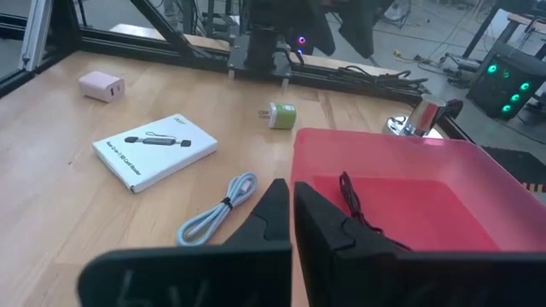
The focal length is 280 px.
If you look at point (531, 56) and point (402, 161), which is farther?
point (531, 56)

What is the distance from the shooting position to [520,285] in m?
0.038

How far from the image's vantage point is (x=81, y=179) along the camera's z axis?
11.50 inches

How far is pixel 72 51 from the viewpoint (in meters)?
0.519

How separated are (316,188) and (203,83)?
0.981 feet

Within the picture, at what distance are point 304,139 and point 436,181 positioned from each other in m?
0.221

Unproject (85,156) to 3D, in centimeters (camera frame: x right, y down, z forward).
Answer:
(-21.7, 0.5, 31.9)

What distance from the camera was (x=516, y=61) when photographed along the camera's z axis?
2.745 m

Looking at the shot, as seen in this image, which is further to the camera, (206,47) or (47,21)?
(206,47)

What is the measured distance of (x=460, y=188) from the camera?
38.0 cm

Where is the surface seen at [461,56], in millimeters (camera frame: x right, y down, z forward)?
(2469, -1249, 3599)

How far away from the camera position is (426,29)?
4181 mm

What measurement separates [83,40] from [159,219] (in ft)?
1.492

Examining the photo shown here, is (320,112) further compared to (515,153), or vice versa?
(515,153)

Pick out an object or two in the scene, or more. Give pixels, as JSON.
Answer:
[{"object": "cord", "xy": [350, 195]}]

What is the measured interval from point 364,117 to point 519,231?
28.1 centimetres

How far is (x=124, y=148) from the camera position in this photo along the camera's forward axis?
12.59 inches

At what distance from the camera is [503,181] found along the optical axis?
1.087 ft
